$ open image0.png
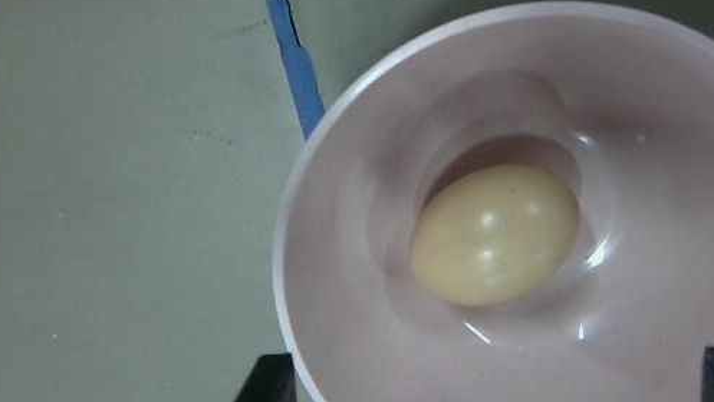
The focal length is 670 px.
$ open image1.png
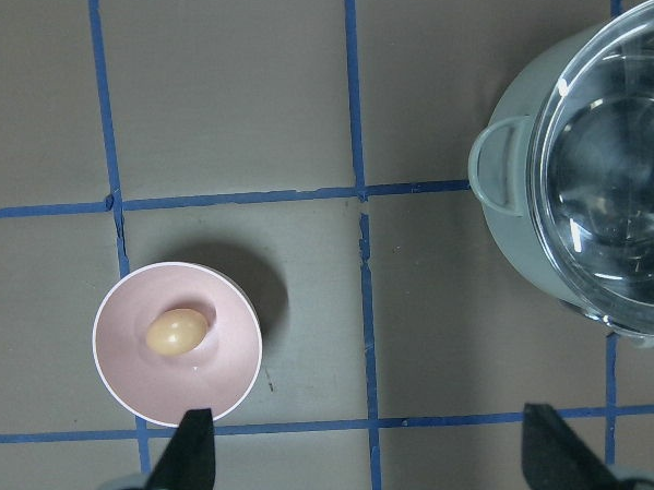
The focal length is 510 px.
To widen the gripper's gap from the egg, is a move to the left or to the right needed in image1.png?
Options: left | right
right

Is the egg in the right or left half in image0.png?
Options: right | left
right

